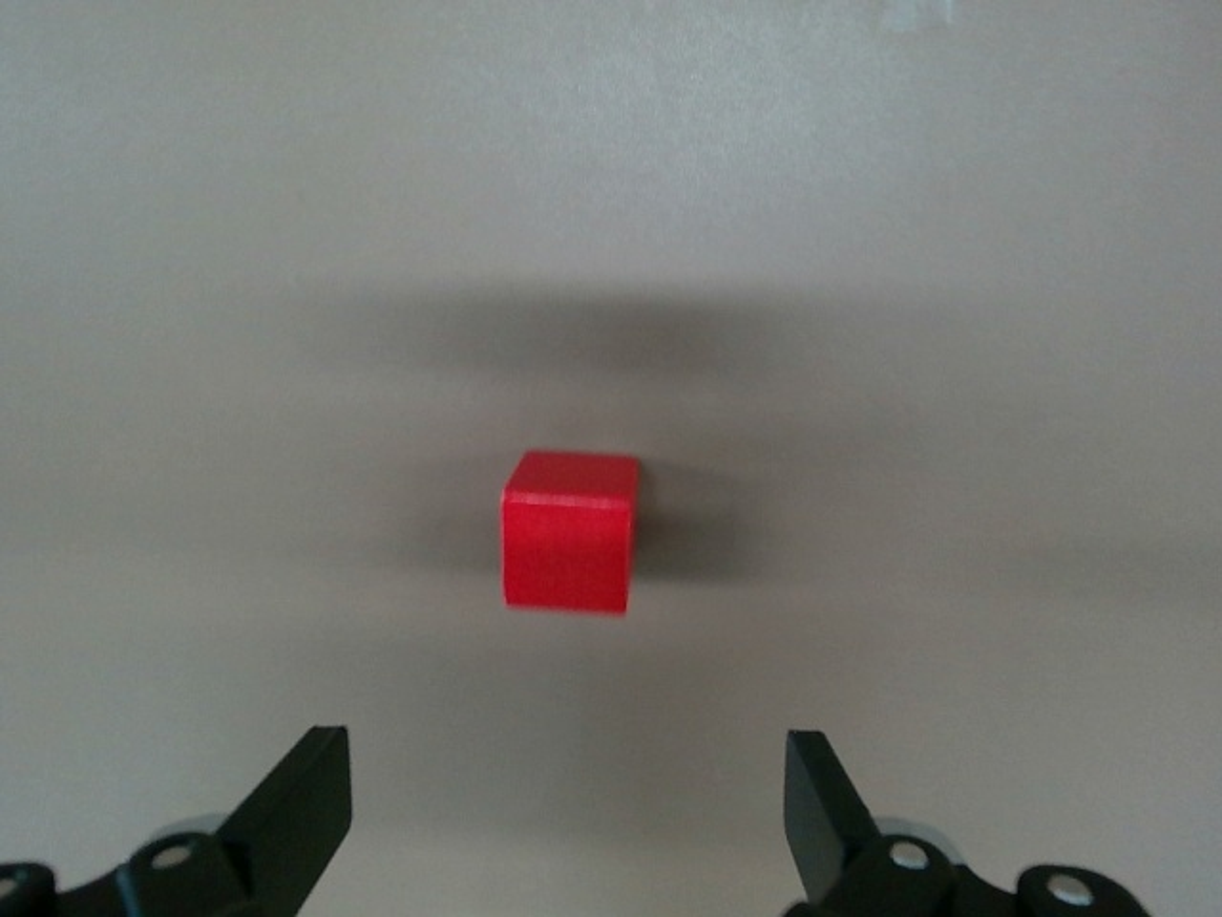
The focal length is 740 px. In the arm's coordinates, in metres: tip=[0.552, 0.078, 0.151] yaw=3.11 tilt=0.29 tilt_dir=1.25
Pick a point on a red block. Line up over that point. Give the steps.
Red block: at (569, 532)
Where the gripper would land: (612, 531)
Offset right in the picture ≈ -0.015 m
Offset up in the picture ≈ 0.000 m
Picture right, in the arm's axes = (cos(yaw), sin(yaw)) = (cos(3.11), sin(3.11)) = (-1.000, 0.032)
Picture up, in the arm's axes = (-sin(yaw), cos(yaw)) = (-0.032, -1.000)
Move = offset right × picture right + offset up × picture up = -0.015 × (-1.000, 0.032) + 0.000 × (-0.032, -1.000) = (0.015, 0.000) m
Goal = tip + move = (0.552, 0.078) + (0.015, 0.000) = (0.567, 0.078) m
Length of the move = √(0.015² + 0.000²) = 0.015 m
Lined up already (within 0.02 m)? 0.015 < 0.02, so yes
